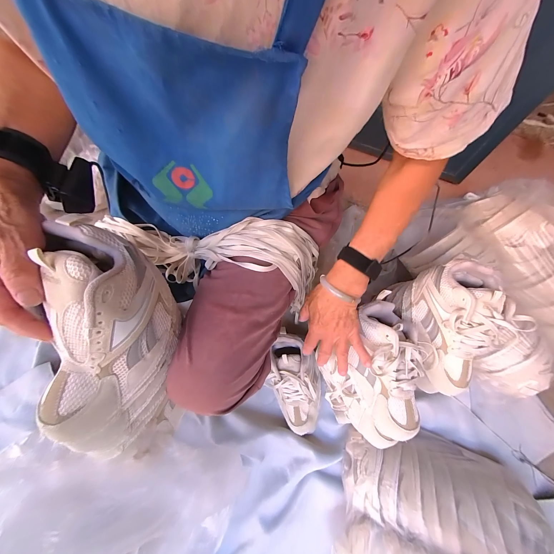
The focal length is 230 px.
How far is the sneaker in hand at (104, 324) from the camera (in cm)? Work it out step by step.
Edges: (96, 226), (110, 458)
Real size ≈ 25.2 cm
Size in the image = √((110 − 96)² + (458 − 226)²) = 232 px
Distance from the camera = focal length × real size / size in the image = 230 × 25.2 / 232 = 25.0 cm
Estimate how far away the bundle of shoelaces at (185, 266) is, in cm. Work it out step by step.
Edges: (96, 222), (308, 293)
Real size ≈ 36.2 cm
Size in the image = √((308 − 96)² + (293 − 222)²) = 224 px
Distance from the camera = focal length × real size / size in the image = 230 × 36.2 / 224 = 37.2 cm
